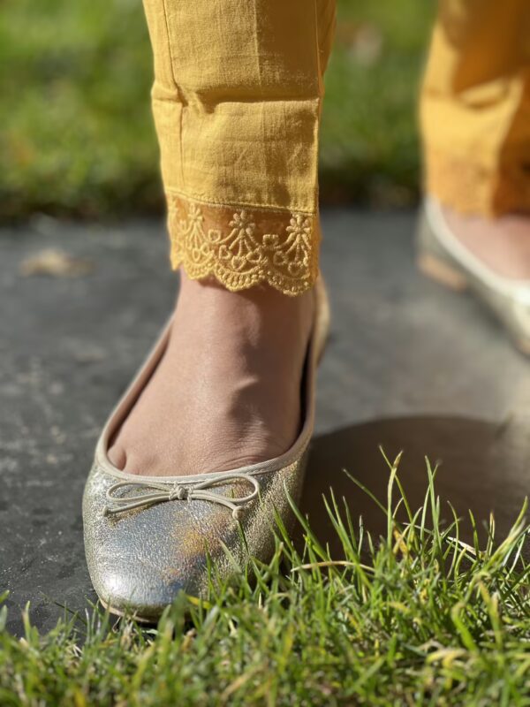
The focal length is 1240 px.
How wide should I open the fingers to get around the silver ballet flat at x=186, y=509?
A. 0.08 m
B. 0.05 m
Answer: A
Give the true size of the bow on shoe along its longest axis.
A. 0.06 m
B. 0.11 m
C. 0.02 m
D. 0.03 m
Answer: A
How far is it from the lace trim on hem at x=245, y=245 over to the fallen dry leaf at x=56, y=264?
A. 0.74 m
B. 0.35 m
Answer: B
